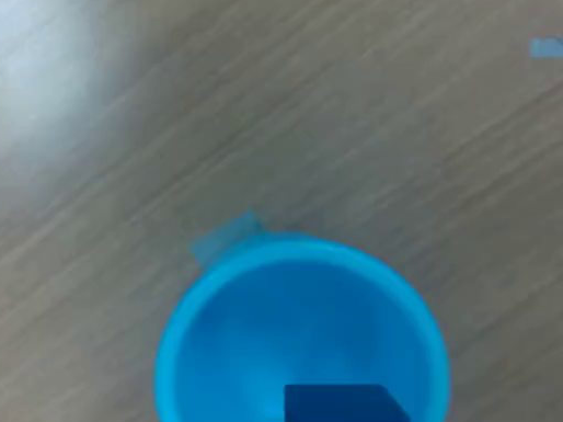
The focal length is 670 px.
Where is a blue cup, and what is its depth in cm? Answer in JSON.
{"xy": [289, 309], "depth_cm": 29.3}
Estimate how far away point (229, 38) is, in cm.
28.3
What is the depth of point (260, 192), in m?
0.293
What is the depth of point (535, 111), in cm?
28.5
